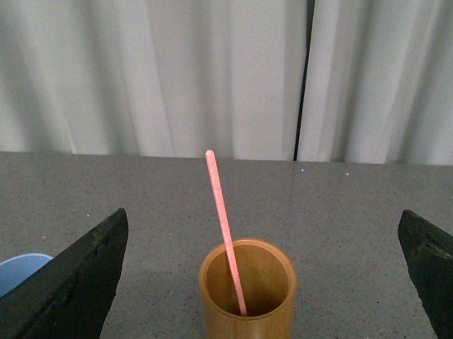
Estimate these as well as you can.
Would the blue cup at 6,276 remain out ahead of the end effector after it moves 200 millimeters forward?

No.

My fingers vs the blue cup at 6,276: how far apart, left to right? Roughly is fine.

My estimate is 0.22 meters to the left.

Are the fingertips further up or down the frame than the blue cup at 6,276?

The fingertips are further up in the frame.

